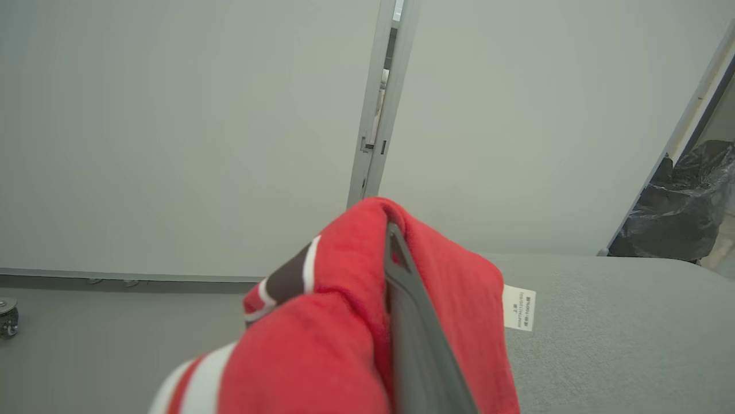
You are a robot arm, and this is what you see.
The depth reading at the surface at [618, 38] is 68 centimeters.
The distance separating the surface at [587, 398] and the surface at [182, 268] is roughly 83 centimeters.
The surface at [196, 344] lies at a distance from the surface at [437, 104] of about 80 centimeters.
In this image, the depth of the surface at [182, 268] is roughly 71 centimeters.
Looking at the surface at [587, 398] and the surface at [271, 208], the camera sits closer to the surface at [587, 398].
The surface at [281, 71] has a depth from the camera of 58 centimeters.
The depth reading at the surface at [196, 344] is 64 centimeters.
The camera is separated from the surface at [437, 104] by 67 centimeters.
